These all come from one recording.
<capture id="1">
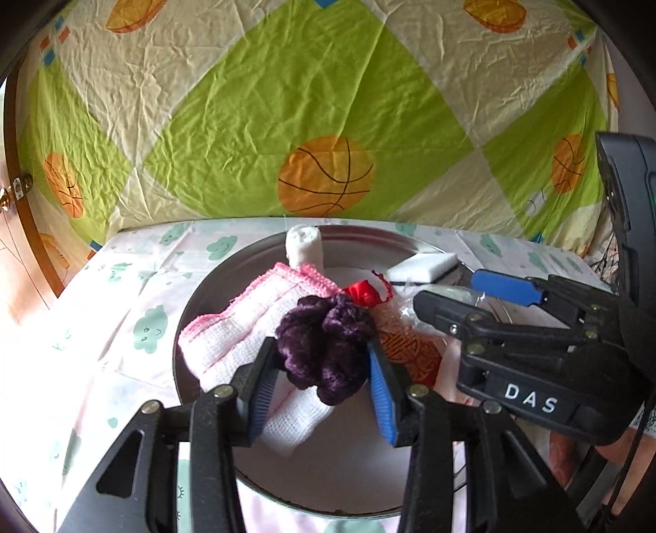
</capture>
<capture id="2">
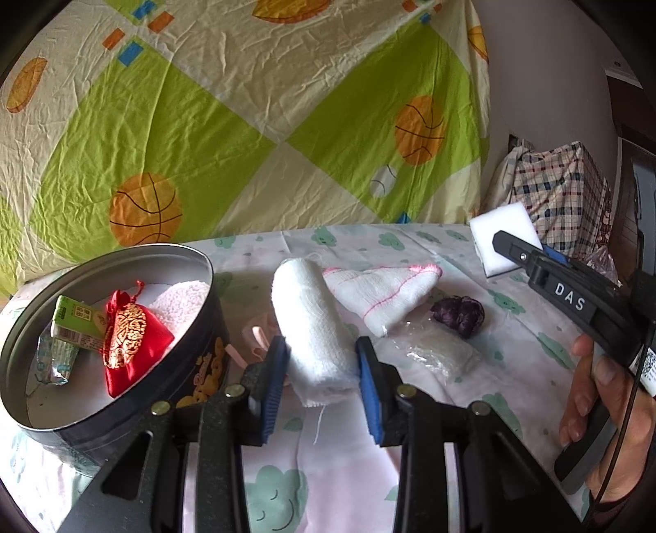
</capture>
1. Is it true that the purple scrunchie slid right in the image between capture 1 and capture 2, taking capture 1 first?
Yes.
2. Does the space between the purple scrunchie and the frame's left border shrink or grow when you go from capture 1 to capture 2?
Grow.
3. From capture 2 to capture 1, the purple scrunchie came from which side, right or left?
Right.
